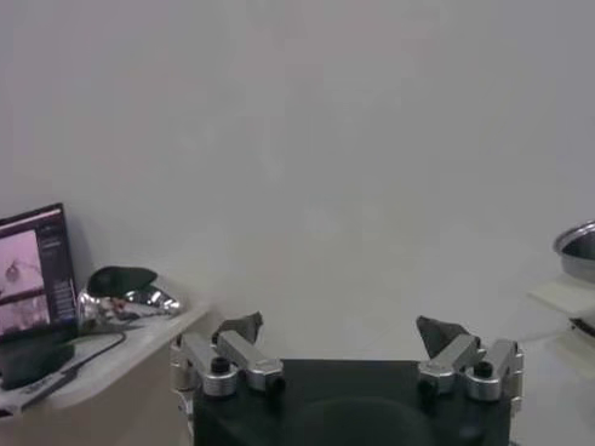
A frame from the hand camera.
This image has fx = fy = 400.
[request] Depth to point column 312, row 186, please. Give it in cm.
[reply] 72.9 centimetres
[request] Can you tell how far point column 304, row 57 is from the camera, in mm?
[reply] 721 millimetres
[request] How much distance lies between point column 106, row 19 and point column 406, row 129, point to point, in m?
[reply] 0.613 metres
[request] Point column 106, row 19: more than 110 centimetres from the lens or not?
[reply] no
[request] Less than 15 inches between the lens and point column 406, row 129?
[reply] no
